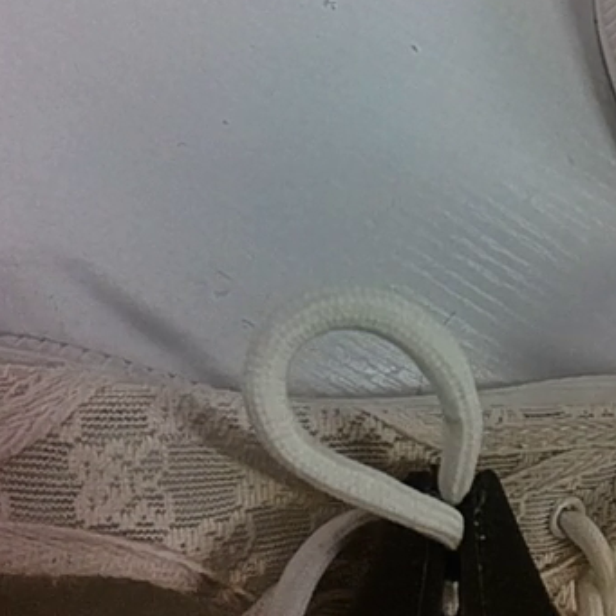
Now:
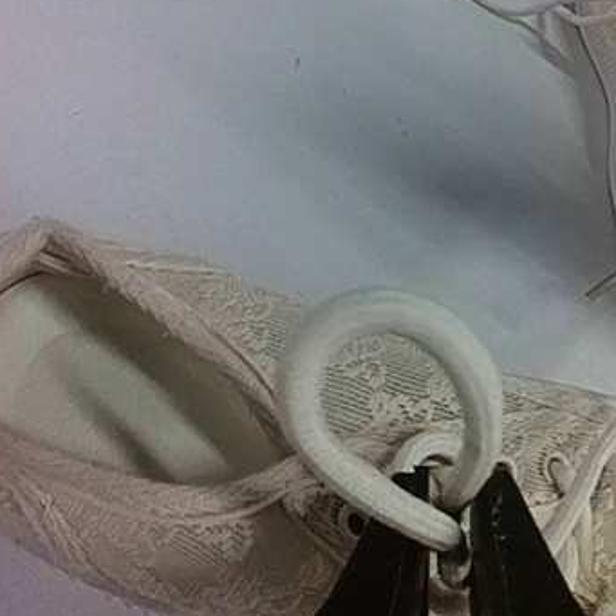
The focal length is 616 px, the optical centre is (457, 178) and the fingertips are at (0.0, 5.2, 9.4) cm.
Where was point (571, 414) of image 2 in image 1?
[588, 449]
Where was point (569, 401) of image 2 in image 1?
[584, 433]
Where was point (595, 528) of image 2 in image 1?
out of view
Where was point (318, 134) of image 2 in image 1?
[217, 30]
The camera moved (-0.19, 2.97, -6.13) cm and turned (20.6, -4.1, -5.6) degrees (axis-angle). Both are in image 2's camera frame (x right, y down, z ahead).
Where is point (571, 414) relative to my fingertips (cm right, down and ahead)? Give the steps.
Match in image 1: (588, 449)
Lens distortion: significant, but it mostly cancels in the depth
Without the rotation = (588, 449) rotated by (-20.6, 4.1, 5.6) degrees = (632, 810)
Parallax in y = 810 − 414 = 396 px
Pixels from centre = 810 − 178 = 632 px
Depth = (focal length × move down − pixels from centre × move ahead) / parallax = (616 × 2.97 − 632 × (-6.13)) / 396 = (1829.52 − (-3874.16)) / 396 = 5703.68 / 396 = 14.4 cm
Right of the camera ≈ 2.8 cm
Down from the camera ≈ 5.9 cm
Offset = (right, down, depth) − fingertips = (2.8, 5.9, 14.4) − (0.0, 5.2, 9.4) = (2.8, 0.7, 5.0) cm
Is that point where the fingertips would close? no
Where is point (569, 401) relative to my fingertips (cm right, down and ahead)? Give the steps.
Match in image 1: (584, 433)
Lens distortion: significant, but it mostly cancels in the depth
Without the rotation = (584, 433) rotated by (-20.6, 4.1, 5.6) degrees = (627, 782)
Parallax in y = 782 − 401 = 381 px
Pixels from centre = 782 − 178 = 604 px
Depth = (focal length × move down − pixels from centre × move ahead) / parallax = (616 × 2.97 − 604 × (-6.13)) / 381 = (1829.52 − (-3702.52)) / 381 = 5532.04 / 381 = 14.5 cm
Right of the camera ≈ 2.8 cm
Down from the camera ≈ 5.6 cm
Offset = (right, down, depth) − fingertips = (2.8, 5.6, 14.5) − (0.0, 5.2, 9.4) = (2.8, 0.4, 5.1) cm
Is that point where the fingertips would close? no
